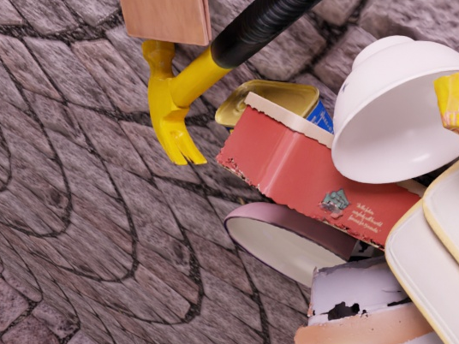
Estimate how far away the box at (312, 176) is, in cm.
60.9
